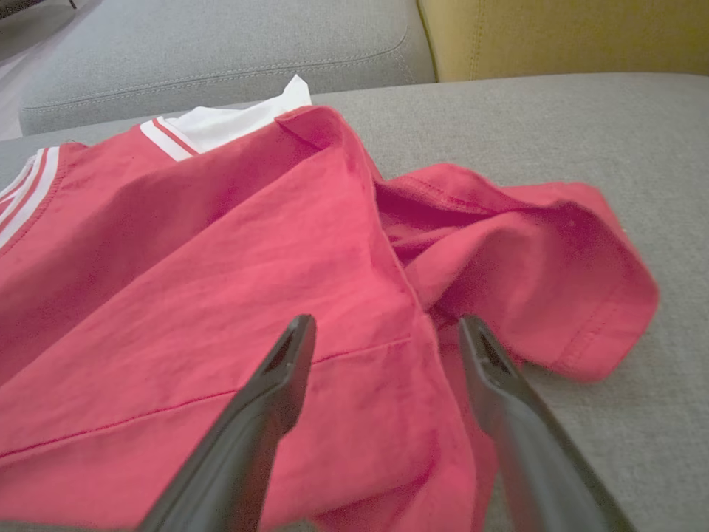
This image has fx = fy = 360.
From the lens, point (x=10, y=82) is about 148 centimetres away.
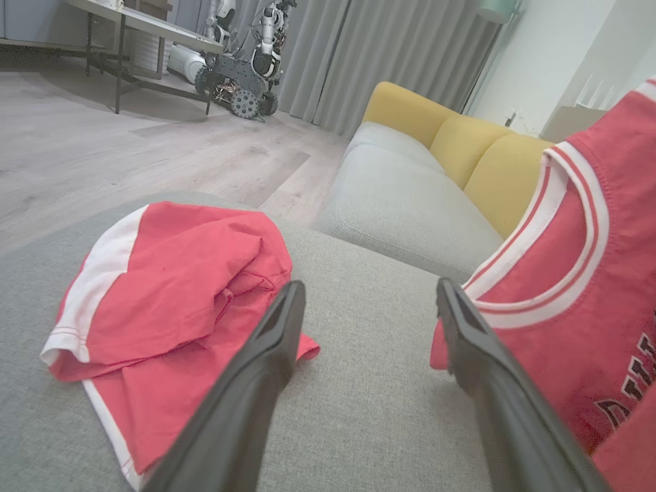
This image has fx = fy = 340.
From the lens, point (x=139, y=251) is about 33 centimetres away.
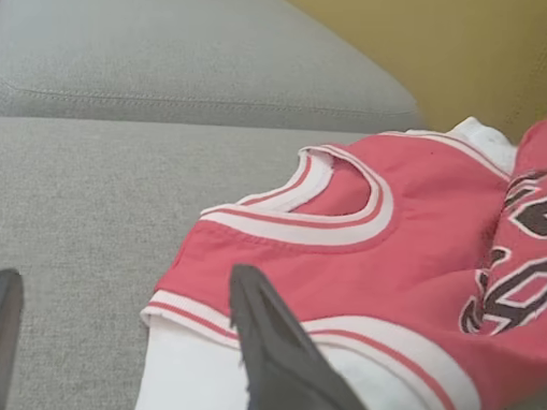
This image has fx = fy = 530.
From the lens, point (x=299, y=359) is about 8 centimetres away.
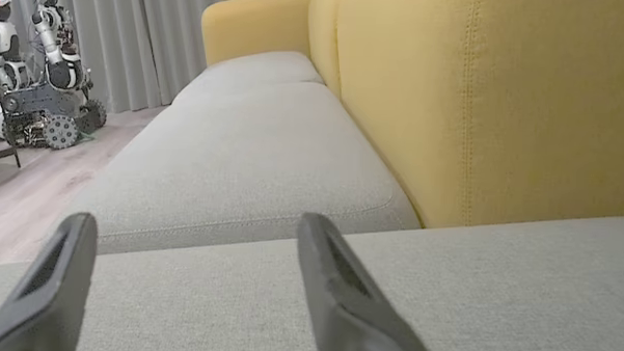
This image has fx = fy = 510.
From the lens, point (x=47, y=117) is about 281 centimetres away.
